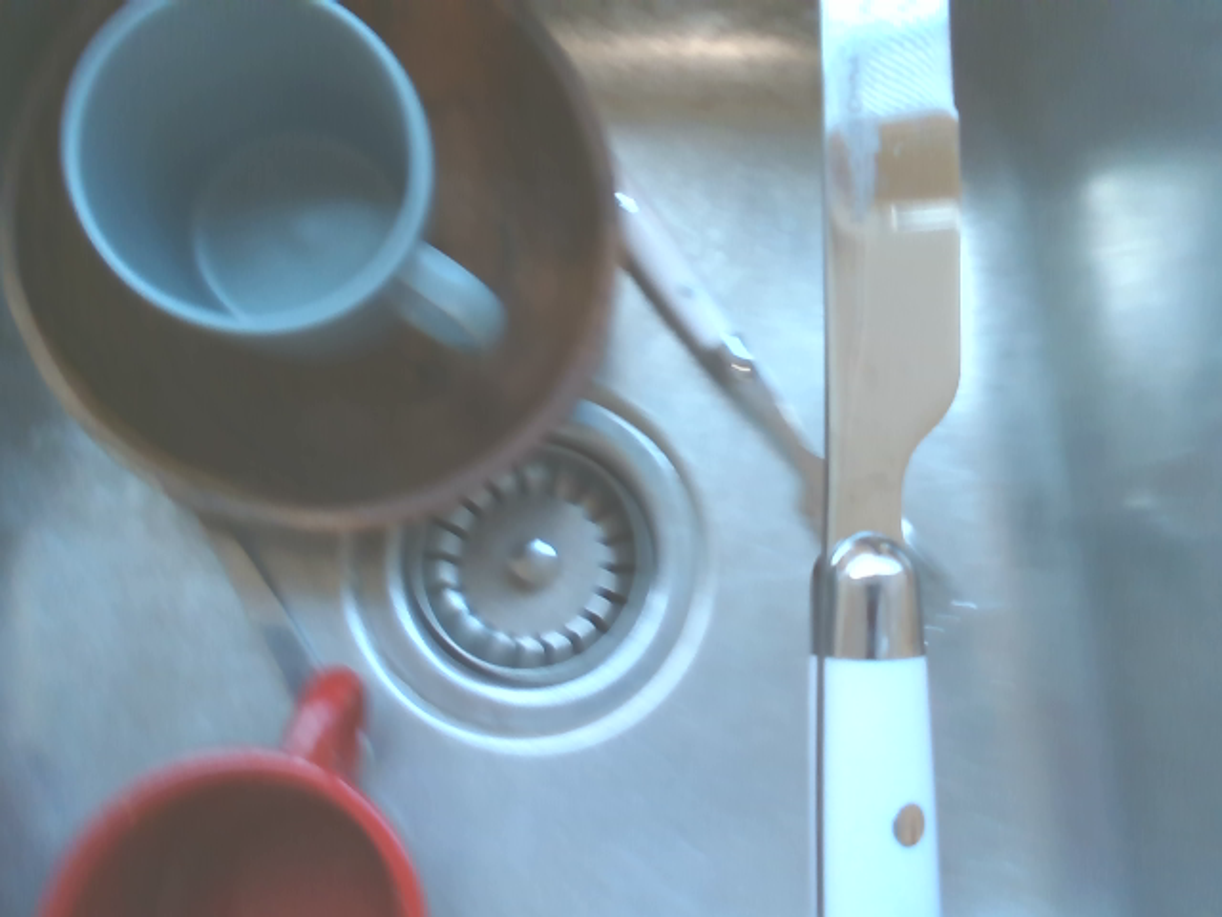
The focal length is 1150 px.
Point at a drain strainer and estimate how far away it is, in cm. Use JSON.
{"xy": [531, 568], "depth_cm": 38.3}
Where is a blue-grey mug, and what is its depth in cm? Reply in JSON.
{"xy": [249, 144], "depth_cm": 36.0}
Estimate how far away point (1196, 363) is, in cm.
32.5
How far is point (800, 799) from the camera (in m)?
0.368
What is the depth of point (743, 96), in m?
0.398
